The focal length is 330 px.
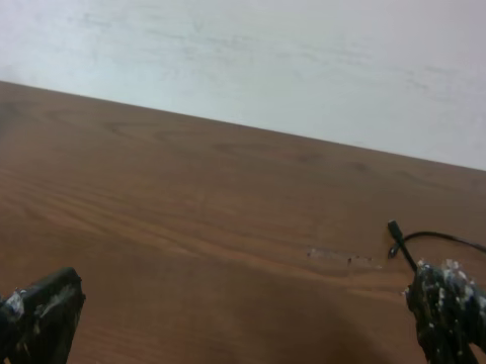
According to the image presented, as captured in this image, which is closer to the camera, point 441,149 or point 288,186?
point 288,186

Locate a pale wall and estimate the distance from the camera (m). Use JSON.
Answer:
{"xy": [273, 51], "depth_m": 0.549}

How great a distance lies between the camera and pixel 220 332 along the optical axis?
0.264 meters

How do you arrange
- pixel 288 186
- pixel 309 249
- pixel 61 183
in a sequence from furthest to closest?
pixel 288 186 → pixel 61 183 → pixel 309 249

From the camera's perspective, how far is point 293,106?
590mm

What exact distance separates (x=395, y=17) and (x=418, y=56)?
7.2 cm

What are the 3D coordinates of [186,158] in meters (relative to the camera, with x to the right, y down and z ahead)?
(-0.085, -0.036, 0.495)

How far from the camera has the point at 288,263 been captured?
33.6 cm

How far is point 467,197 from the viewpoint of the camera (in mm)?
494

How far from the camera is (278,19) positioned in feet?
1.719

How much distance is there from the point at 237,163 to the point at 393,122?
0.292 m

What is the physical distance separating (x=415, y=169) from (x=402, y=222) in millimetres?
174

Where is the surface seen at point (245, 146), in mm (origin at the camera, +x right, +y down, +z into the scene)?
(4, -60, 551)

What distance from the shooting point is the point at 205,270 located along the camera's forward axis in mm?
316

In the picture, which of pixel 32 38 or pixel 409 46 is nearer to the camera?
pixel 409 46

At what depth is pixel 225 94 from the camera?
600 mm

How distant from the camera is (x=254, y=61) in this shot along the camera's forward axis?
0.562 metres

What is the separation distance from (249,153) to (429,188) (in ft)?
0.928
